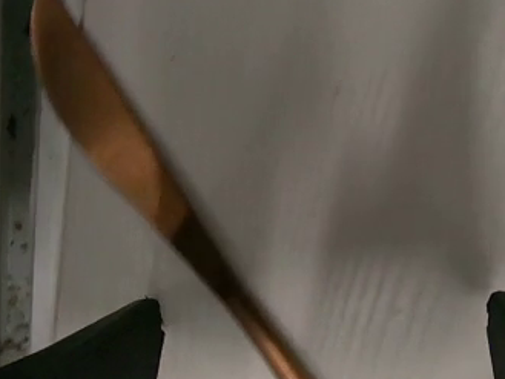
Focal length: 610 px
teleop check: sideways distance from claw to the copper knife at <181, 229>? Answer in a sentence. The side offset from the fingertips to the copper knife at <181, 229> works out to 33 millimeters left.
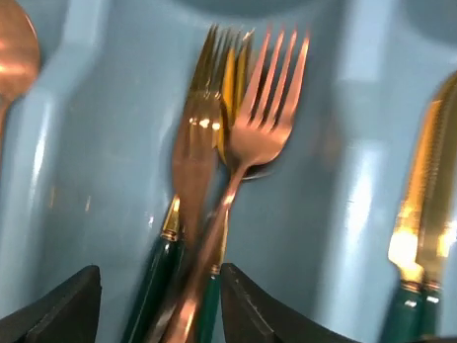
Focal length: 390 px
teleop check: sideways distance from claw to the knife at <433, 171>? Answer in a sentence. The side offset from the fingertips to the knife at <433, 171> works out to 137 millimeters right.
